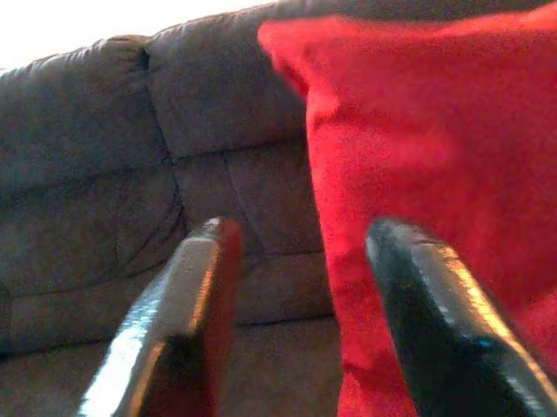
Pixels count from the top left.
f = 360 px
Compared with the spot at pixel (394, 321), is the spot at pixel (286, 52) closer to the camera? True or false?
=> false
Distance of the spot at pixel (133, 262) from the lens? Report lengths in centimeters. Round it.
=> 64
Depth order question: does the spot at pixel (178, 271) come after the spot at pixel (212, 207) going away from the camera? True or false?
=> false
